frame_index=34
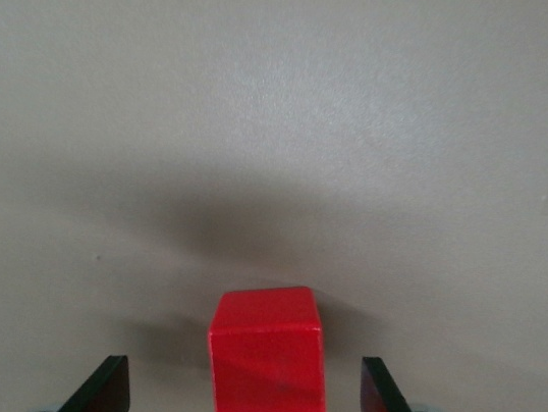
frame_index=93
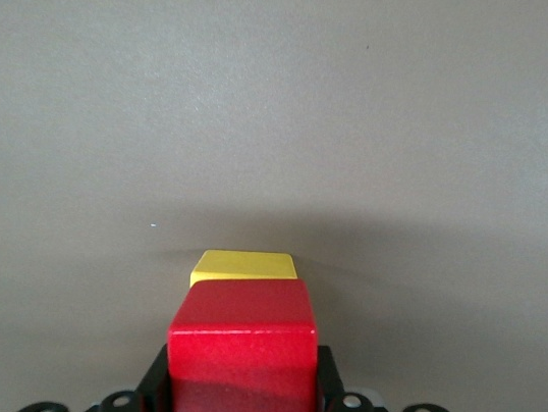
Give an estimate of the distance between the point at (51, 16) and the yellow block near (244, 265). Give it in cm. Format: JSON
{"estimate_cm": 16.8}
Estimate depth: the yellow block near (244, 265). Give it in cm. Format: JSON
{"estimate_cm": 20.2}
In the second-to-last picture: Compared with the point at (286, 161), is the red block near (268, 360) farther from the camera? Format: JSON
{"estimate": false}
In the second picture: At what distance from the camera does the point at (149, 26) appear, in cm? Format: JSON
{"estimate_cm": 21.2}
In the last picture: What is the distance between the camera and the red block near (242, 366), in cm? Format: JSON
{"estimate_cm": 13.3}
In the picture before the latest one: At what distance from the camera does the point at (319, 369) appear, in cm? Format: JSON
{"estimate_cm": 17.0}
